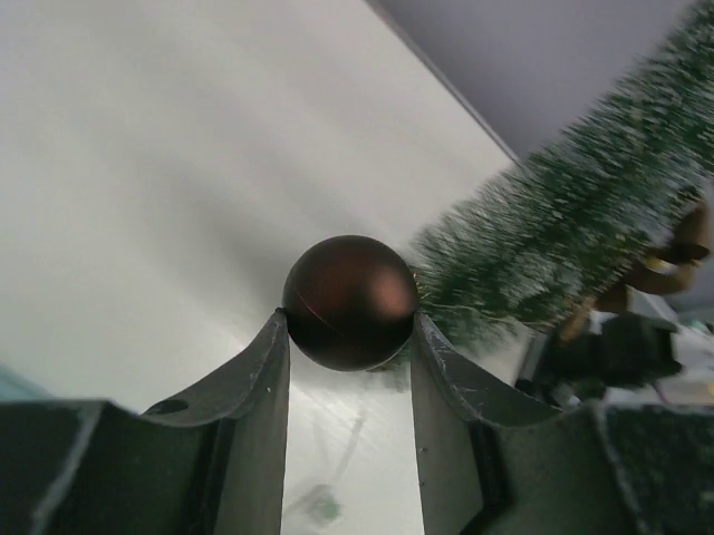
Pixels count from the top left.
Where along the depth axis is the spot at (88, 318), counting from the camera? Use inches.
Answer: Maybe 14.0 in.
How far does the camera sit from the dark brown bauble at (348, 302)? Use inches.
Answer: The depth is 5.3 in.
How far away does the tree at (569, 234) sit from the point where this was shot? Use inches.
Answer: About 10.6 in.
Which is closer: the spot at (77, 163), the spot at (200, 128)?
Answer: the spot at (77, 163)
